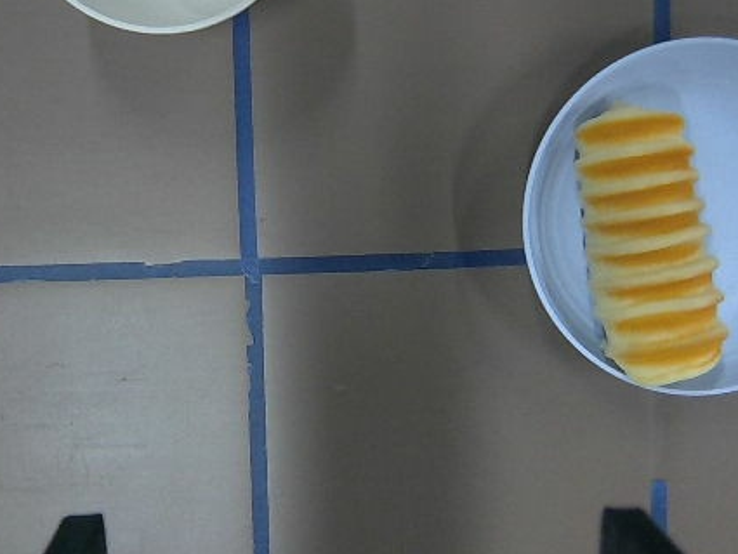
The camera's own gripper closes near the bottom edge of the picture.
**Question:** How long is a straight line from the fingertips to the bread?
**Answer:** Roughly 32.5 centimeters

